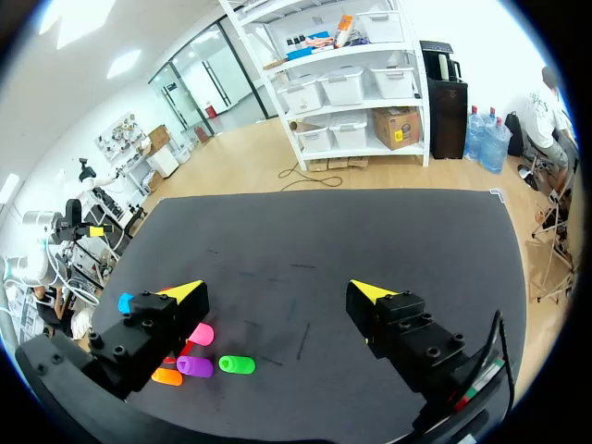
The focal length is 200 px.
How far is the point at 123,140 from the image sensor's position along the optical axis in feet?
9.209

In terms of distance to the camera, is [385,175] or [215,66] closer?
[385,175]

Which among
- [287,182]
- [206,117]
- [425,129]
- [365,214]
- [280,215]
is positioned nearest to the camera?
[365,214]

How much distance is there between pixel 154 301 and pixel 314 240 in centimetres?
29.4

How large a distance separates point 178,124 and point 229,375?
4964 millimetres

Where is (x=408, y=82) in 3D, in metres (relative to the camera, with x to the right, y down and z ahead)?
(0.769, -0.826, 0.814)

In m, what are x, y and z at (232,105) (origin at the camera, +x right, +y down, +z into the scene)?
(-1.028, -2.202, 3.375)

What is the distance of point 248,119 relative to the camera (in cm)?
353.0

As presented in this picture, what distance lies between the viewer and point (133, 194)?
3.168 metres

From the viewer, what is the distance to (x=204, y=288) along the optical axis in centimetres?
10.2

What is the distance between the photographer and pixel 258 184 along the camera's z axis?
1.916 meters

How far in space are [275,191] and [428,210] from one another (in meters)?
1.510

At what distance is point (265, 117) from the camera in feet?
10.900

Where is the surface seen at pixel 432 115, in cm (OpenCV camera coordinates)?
(109.5, -74.6, 98.7)

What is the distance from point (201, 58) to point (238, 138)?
192.0cm

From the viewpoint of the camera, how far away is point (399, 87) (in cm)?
87.0

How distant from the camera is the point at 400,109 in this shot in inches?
42.44

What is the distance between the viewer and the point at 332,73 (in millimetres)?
1066

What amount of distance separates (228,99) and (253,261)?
153.28 inches

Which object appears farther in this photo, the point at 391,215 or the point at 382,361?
the point at 391,215

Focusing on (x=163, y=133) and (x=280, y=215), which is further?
(x=163, y=133)

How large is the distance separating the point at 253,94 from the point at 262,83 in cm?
27.6

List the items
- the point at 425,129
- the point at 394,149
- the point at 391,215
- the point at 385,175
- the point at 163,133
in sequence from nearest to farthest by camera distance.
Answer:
the point at 391,215, the point at 425,129, the point at 394,149, the point at 385,175, the point at 163,133
